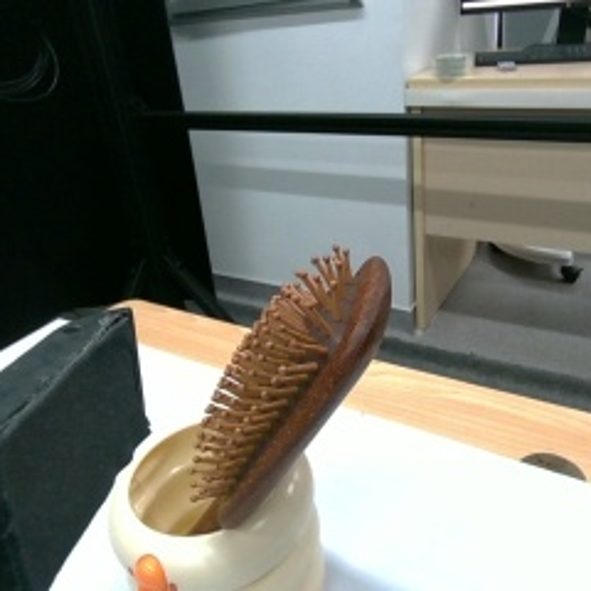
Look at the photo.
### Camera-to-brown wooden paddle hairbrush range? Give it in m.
Maybe 0.188 m.

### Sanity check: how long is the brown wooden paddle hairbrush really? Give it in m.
Estimated 0.126 m.

